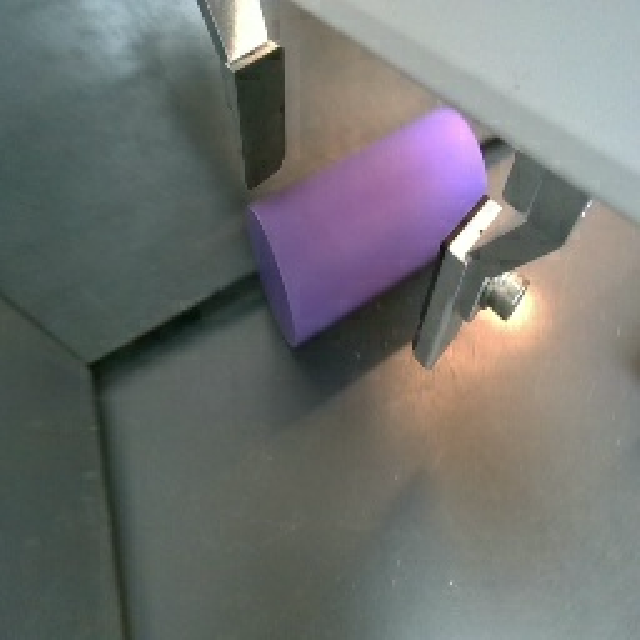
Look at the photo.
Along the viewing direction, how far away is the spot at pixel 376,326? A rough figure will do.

Roughly 19 cm.

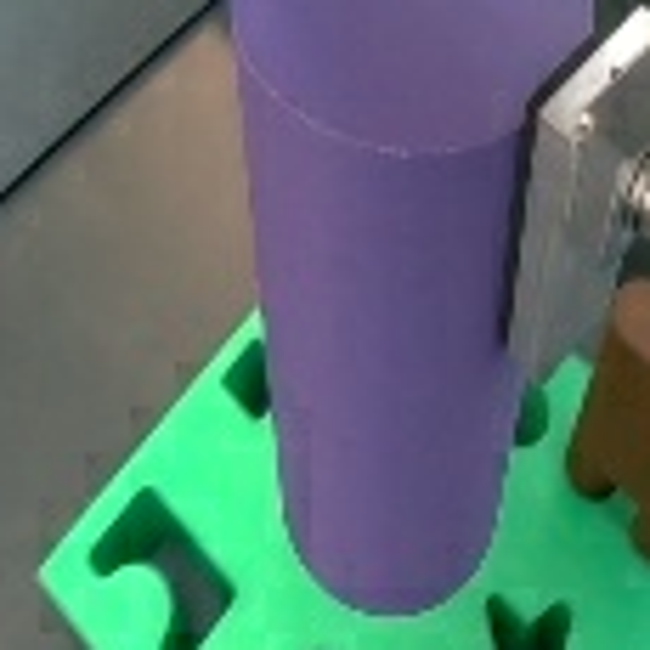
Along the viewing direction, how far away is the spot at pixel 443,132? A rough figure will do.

Roughly 11 cm.

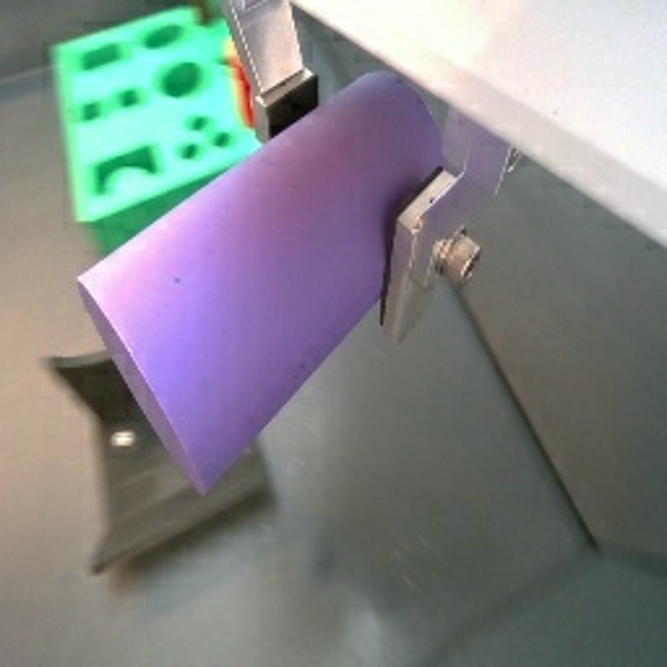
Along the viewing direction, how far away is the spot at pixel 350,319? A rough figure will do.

Roughly 12 cm.

